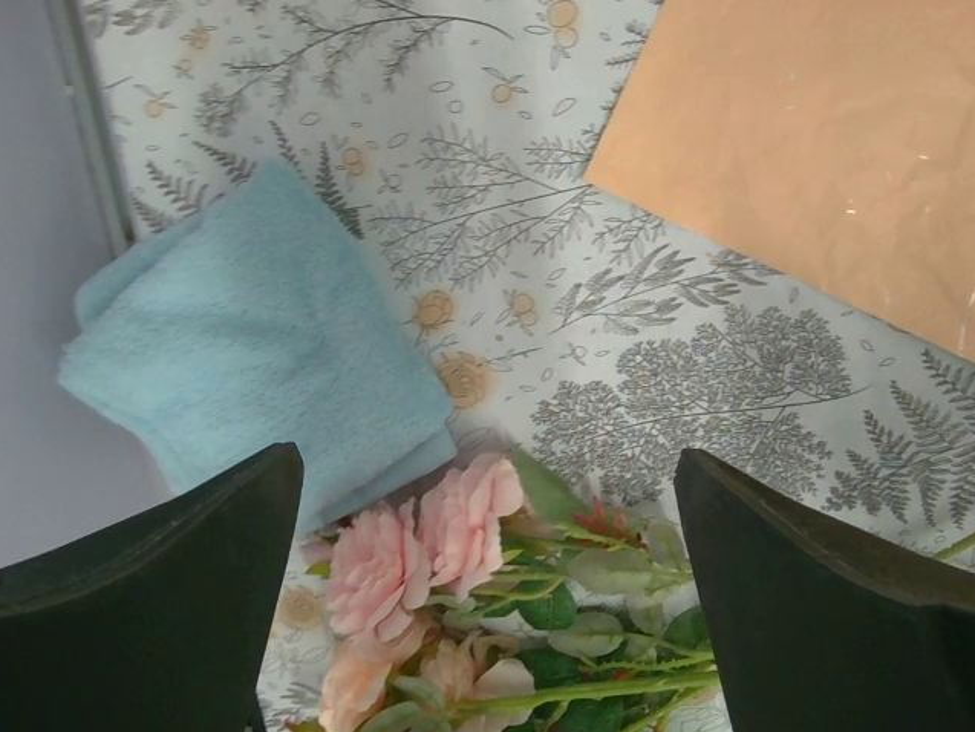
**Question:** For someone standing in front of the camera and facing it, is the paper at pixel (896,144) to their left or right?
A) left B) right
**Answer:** A

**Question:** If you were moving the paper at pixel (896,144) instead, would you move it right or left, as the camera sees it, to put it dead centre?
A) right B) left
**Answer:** B

